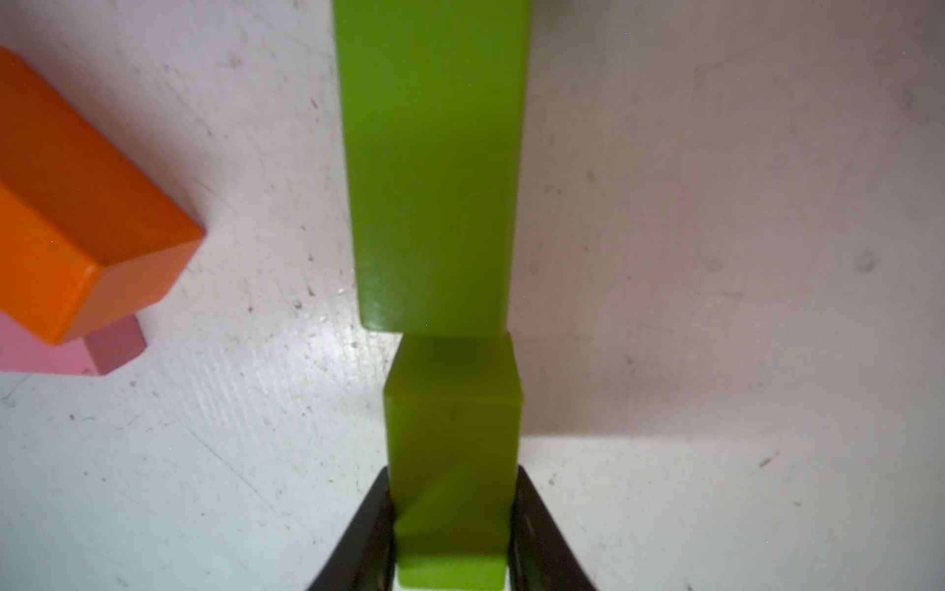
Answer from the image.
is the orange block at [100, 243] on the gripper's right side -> No.
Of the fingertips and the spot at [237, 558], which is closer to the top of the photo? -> The fingertips.
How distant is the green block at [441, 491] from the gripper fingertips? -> ~20 mm.
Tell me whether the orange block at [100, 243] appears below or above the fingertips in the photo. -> Above.
